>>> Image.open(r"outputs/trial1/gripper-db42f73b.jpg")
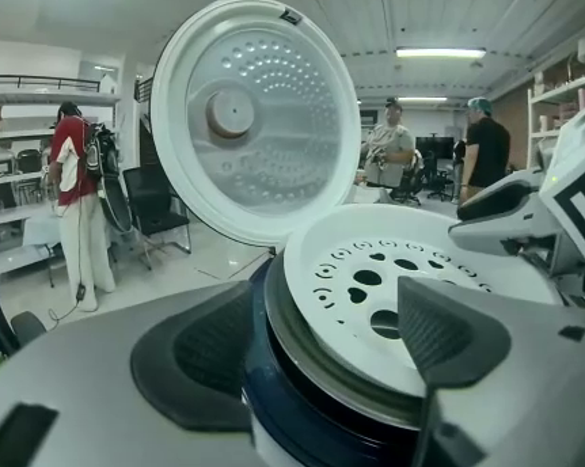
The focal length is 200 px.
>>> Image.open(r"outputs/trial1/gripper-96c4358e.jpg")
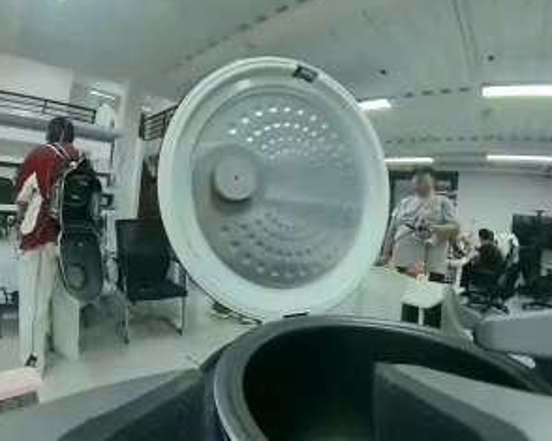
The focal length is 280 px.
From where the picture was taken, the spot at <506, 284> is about 3.43 m away.
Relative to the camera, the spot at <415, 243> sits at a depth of 2.15 m.
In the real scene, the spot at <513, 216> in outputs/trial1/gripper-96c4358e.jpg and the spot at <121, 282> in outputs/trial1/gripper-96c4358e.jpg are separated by 5.76 m, point to point.
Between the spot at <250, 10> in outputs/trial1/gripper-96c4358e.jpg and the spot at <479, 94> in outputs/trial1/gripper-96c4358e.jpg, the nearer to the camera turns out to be the spot at <250, 10> in outputs/trial1/gripper-96c4358e.jpg.
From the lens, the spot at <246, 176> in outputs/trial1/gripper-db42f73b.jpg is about 0.19 m away.
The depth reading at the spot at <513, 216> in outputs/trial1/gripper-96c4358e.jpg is 4.04 m.
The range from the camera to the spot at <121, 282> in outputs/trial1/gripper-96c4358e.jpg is 2.03 m.
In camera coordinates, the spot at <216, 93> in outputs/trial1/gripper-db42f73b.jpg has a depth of 0.14 m.
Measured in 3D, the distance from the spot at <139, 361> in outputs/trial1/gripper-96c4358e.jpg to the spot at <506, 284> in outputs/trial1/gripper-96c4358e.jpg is 4.72 m.
